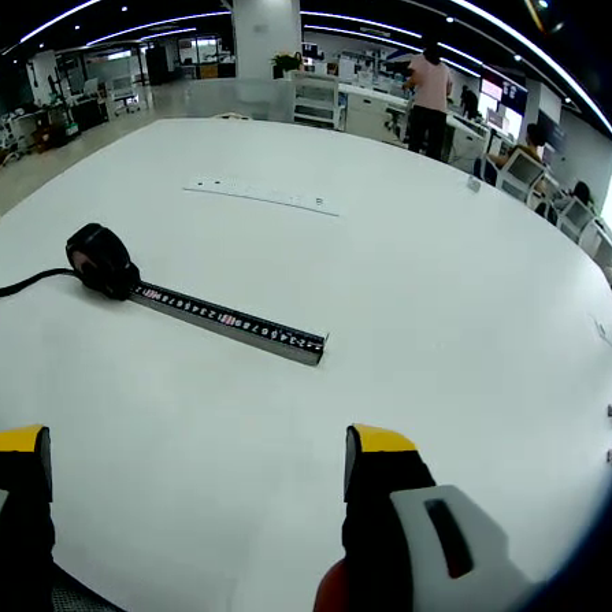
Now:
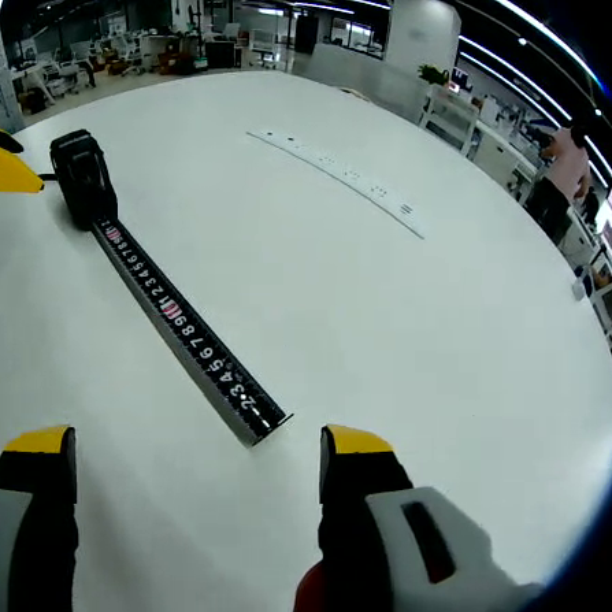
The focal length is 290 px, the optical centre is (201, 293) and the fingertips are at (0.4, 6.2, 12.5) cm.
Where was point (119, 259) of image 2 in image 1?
[171, 307]
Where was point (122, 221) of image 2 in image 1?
[146, 284]
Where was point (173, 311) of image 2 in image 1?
[230, 320]
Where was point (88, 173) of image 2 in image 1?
[109, 259]
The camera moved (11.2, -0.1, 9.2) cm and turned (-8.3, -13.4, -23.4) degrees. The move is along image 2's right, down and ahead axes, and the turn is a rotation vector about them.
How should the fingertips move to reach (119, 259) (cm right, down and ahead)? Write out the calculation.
Same point in image 1: (171, 307)
Lens distortion: small
Without the rotation = (171, 307) rotated by (8.3, 13.4, 23.4) degrees = (243, 266)
Shift in x = 243 - 119 = 124 px
Pixels from centre = 243 - 201 = 42 px
Depth = (focal length × move right - pixels from centre × move ahead) / shift = (290 × 11.2 - 42 × 9.2) / 124 = (3248 - 386.4) / 124 = 2861.6 / 124 = 23.1 cm
Right of the camera ≈ -6.7 cm
Down from the camera ≈ -2.8 cm
Offset = (right, down, depth) - fingertips = (-6.7, -2.8, 23.1) - (0.4, 6.2, 12.5) = (-7.1, -9.0, 10.6) cm
If I closed now, would that point be between the fingertips? no
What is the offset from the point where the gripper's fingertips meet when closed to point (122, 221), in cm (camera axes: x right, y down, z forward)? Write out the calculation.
Same point in image 1: (146, 284)
Lens distortion: small
Without the rotation = (146, 284) rotated by (8.3, 13.4, 23.4) degrees = (229, 235)
Shift in x = 229 - 122 = 107 px
Pixels from centre = 229 - 201 = 28 px
Depth = (focal length × move right - pixels from centre × move ahead) / shift = (290 × 11.2 - 28 × 9.2) / 107 = (3248 - 257.6) / 107 = 2990.4 / 107 = 27.9 cm
Right of the camera ≈ -7.9 cm
Down from the camera ≈ -7.3 cm
Offset = (right, down, depth) - fingertips = (-7.9, -7.3, 27.9) - (0.4, 6.2, 12.5) = (-8.3, -13.5, 15.4) cm
If I closed now, would that point be between the fingertips? no
